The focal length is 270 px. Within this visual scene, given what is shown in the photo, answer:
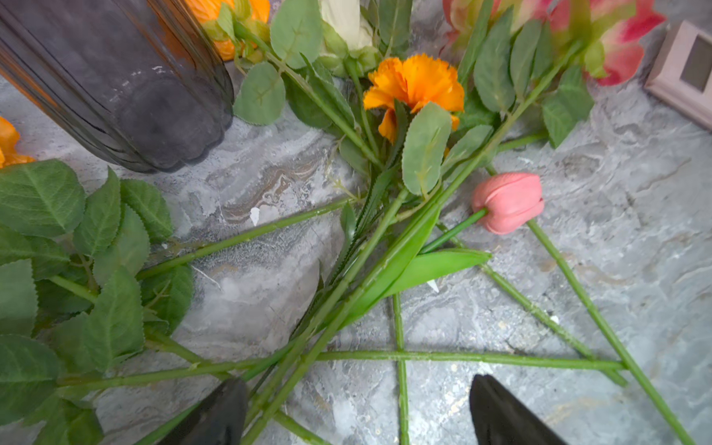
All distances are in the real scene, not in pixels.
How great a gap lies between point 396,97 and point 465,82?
4.9 cm

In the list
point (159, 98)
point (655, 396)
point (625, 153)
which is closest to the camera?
point (159, 98)

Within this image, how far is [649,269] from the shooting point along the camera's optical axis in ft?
0.665

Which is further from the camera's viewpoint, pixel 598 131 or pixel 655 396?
pixel 598 131

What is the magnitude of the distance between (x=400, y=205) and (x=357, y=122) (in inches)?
2.76

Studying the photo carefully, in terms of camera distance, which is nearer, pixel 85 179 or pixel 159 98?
pixel 159 98

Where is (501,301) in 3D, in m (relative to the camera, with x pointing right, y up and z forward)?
(0.103, -0.053, 0.189)

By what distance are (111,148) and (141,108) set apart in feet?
0.112

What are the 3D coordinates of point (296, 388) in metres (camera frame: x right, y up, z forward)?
(-0.037, -0.098, 0.166)

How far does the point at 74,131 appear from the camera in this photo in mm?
148

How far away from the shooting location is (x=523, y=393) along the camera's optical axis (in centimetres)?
17.4

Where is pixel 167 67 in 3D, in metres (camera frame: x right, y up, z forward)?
(-0.099, 0.076, 0.146)

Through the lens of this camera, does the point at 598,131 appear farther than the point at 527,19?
Yes

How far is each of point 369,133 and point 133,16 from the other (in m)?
0.131

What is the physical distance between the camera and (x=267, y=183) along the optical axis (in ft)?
0.652

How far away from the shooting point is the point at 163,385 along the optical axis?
0.162 meters

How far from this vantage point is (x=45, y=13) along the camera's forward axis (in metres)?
0.103

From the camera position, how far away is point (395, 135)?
7.06 inches

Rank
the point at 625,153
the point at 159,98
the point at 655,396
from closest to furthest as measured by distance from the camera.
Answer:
1. the point at 159,98
2. the point at 655,396
3. the point at 625,153

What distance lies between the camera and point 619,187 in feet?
0.717

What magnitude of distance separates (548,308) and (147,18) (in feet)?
0.929

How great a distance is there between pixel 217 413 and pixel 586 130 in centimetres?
30.9

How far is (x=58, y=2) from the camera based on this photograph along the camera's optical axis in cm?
10.4
